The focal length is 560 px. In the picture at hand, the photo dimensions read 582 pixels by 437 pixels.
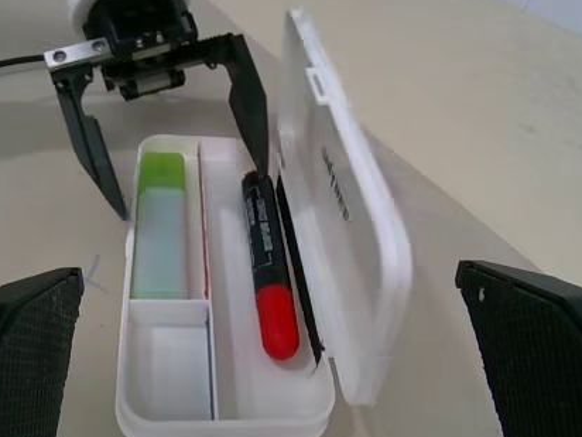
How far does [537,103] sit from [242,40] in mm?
296

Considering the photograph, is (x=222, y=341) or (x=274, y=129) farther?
(x=274, y=129)

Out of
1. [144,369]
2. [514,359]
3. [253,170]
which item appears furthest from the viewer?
[253,170]

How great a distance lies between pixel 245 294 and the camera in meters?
0.264

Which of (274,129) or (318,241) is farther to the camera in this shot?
(274,129)

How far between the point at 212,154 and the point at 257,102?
59 millimetres

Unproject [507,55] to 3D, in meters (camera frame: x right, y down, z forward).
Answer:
(0.202, -0.152, 0.554)

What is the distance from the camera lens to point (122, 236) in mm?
276

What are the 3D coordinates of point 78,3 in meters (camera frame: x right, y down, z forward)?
(-0.095, -0.096, 0.244)

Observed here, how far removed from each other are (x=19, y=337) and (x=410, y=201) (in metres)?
0.300

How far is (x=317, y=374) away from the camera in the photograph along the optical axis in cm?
23.0

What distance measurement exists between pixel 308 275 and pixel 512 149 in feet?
0.787

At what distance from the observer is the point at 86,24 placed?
10.09 inches

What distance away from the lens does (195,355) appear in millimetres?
233

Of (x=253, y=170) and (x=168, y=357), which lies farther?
(x=253, y=170)

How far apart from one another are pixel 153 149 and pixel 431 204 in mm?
171

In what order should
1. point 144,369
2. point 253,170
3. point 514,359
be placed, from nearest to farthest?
point 514,359 → point 144,369 → point 253,170

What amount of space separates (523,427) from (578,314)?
20mm

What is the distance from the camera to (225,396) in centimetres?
22.1

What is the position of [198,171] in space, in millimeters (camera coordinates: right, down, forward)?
(-55, -27, 327)

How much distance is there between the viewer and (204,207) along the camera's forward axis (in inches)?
12.08

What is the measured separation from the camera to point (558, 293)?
3.17 inches

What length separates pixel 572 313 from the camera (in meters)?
0.076
